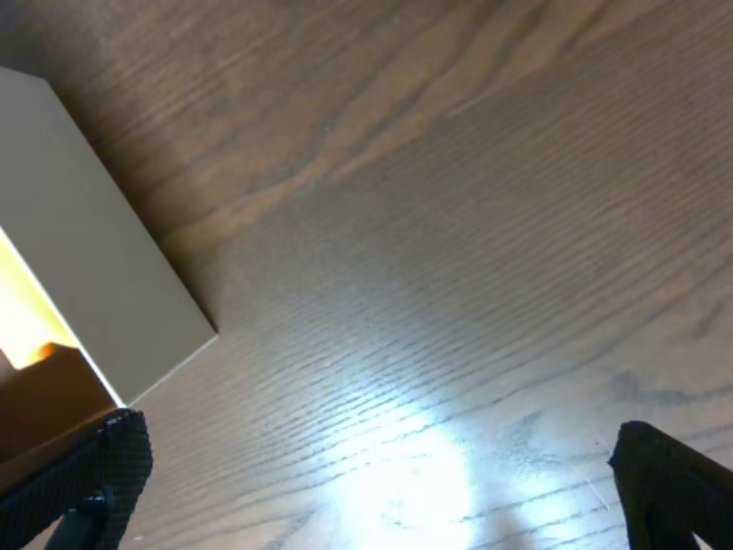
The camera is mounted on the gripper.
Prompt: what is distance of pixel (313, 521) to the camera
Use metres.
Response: 0.327 metres

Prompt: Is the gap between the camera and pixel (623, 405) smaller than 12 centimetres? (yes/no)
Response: no

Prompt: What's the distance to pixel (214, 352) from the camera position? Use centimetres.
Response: 31.4 centimetres

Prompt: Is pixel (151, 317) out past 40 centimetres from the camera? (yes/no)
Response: no

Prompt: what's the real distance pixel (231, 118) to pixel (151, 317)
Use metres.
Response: 0.121 metres

